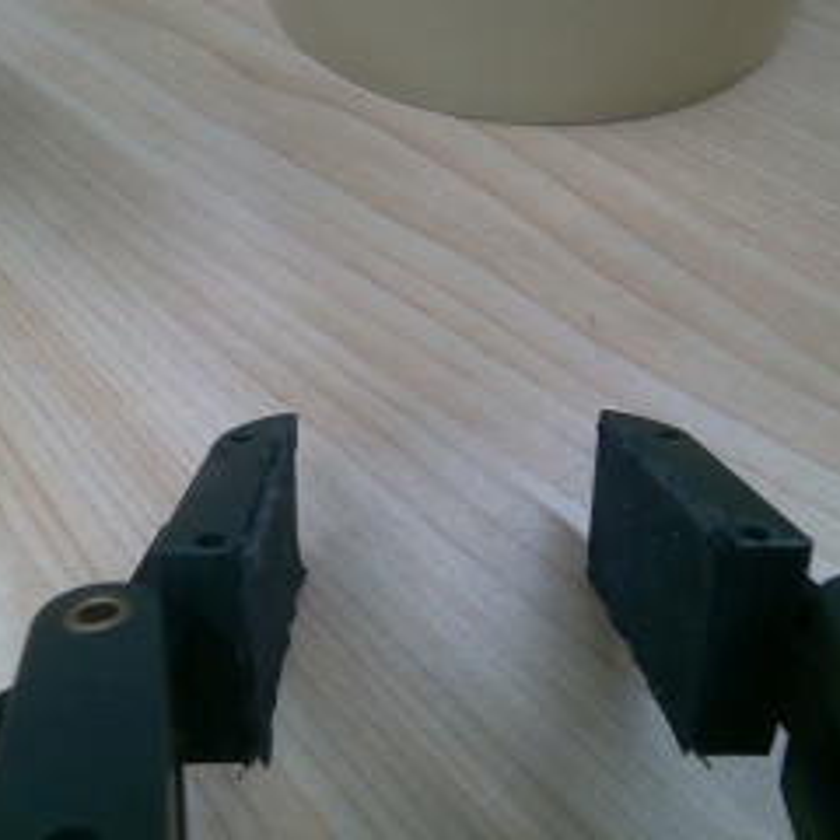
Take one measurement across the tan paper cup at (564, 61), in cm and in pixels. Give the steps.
True size ≈ 9.6 cm
Endpoints: (320, 61), (761, 61)
Apparent size = 761 − 320 = 441 px
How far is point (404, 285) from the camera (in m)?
0.137
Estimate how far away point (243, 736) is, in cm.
6.8
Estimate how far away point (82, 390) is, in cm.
12.5
